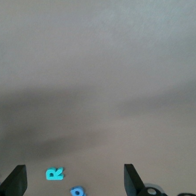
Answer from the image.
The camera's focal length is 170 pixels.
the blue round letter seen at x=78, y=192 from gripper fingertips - 9.3 inches
